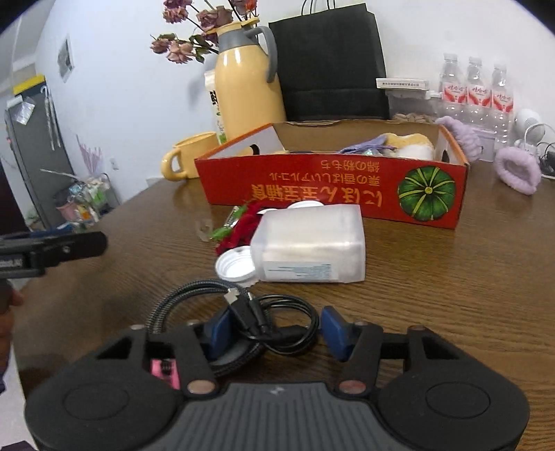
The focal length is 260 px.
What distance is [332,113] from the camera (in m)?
0.517

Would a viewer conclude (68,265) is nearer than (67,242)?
No

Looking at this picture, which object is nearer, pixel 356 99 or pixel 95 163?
pixel 356 99

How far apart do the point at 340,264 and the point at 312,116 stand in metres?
0.494

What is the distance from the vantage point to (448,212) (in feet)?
0.695

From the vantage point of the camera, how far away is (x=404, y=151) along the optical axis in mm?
295

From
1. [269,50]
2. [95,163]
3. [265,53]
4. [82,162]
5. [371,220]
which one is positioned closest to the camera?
[371,220]

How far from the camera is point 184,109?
858 mm

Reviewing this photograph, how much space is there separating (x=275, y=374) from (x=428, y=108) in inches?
20.65

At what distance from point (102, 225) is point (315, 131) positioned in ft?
1.464

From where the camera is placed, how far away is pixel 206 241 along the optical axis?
0.281 meters

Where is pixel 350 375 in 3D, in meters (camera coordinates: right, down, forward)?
(0.019, 0.033, 0.062)

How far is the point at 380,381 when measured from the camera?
12.1 cm

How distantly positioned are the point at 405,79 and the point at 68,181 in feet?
8.727

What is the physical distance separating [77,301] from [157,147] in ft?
3.483

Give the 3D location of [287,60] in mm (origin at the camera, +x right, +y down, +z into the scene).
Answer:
(22, -448, 489)

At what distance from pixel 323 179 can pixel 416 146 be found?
0.160m

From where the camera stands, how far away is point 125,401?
0.044 meters

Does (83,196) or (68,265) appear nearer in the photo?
(68,265)

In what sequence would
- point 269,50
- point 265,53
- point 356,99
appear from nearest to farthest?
point 269,50
point 265,53
point 356,99

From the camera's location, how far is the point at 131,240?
0.328 m

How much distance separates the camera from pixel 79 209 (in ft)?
5.042

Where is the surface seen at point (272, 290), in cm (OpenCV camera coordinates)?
(-0.5, 3.1, 20.1)
